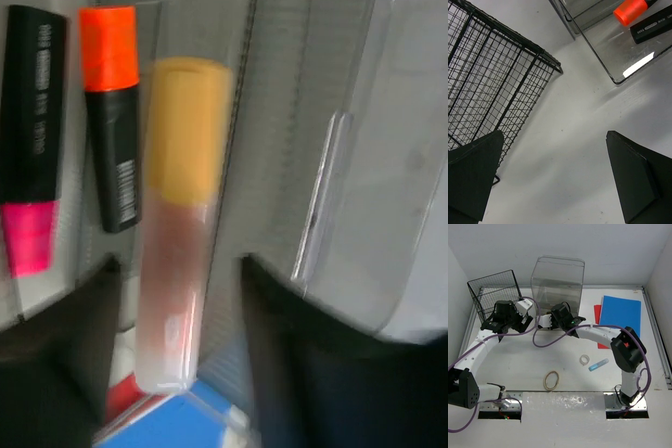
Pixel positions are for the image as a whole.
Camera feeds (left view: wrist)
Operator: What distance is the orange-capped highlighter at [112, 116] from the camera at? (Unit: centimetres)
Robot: 18.6 cm.
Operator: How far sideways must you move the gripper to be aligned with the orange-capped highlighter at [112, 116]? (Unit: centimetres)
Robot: Left by 2.9 cm.
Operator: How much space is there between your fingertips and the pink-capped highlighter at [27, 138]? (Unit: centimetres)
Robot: 7.5 cm.
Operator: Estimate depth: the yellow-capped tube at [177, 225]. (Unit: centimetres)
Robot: 13.6 cm.
